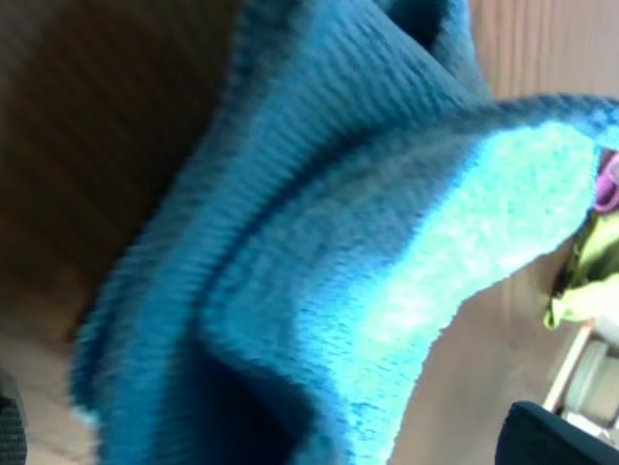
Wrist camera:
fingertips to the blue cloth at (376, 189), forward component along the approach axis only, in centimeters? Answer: about 1.7 centimeters
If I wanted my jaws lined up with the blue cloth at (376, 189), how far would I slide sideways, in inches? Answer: right by 0.9 inches
